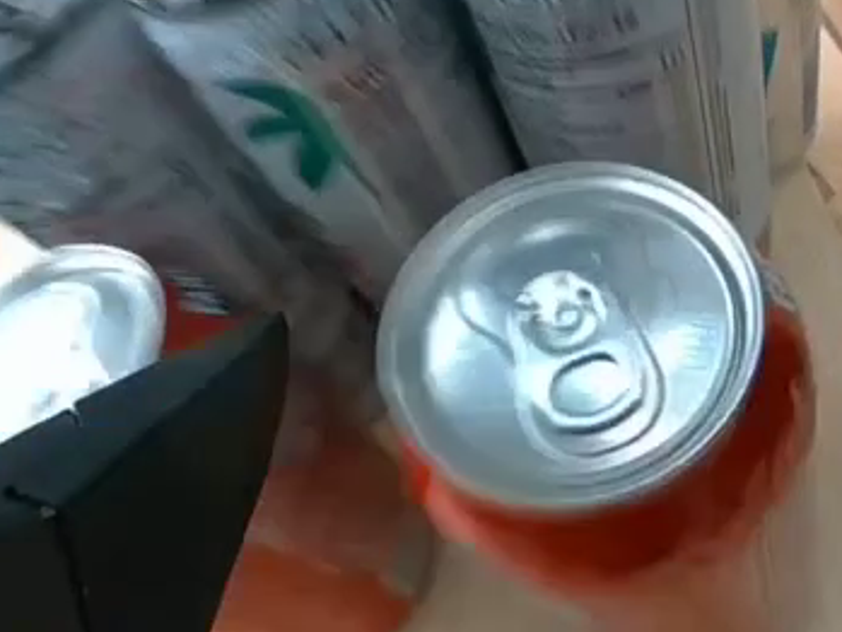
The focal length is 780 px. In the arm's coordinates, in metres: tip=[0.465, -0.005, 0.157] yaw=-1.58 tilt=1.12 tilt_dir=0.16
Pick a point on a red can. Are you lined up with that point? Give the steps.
Red can: at (575, 350)
Going straight down, the gripper lands at: (552, 347)
Gap right in the image ≈ 0.004 m
Gap up in the image ≈ -0.002 m
Image right, in the arm's axes = (cos(yaw), sin(yaw)) = (cos(-1.58), sin(-1.58)) = (-0.009, -1.000)
Image up, in the arm's axes = (-sin(yaw), cos(yaw)) = (1.000, -0.009)
Move = gap right × image right + gap up × image up = 0.004 × (-0.009, -1.000) + (-0.002) × (1.000, -0.009) = (-0.002, -0.004) m
New position = tip + move = (0.465, -0.005) + (-0.002, -0.004) = (0.463, -0.009) m
Length of the move = √((-0.002)² + (-0.004)²) = 0.004 m
Lined up (within 0.02 m)? 0.004 < 0.02, so yes
